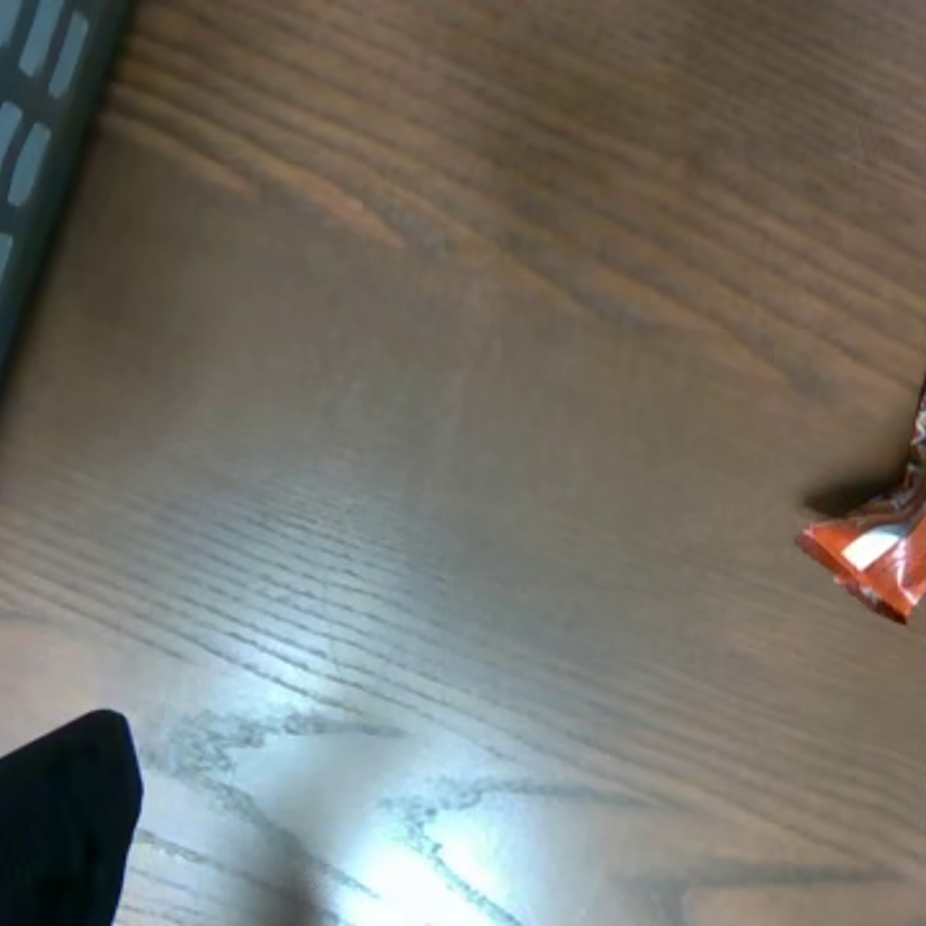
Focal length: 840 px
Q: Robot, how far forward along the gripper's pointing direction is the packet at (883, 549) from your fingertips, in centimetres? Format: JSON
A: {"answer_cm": 19.8}
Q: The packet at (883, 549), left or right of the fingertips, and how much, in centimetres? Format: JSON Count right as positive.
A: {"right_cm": 13.2}
